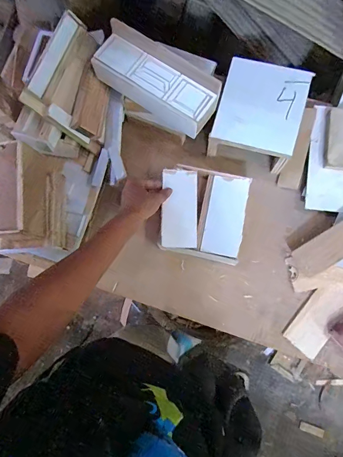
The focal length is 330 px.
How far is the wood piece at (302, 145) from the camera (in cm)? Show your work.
Edges: (308, 107), (287, 189)
Physical span ≈ 17.5 cm
Span in pixels = √((308 − 287)² + (189 − 107)²) = 85 px
Depth = focal length × physical span / span in pixels = 330 × 17.5 / 85 = 67.9 cm
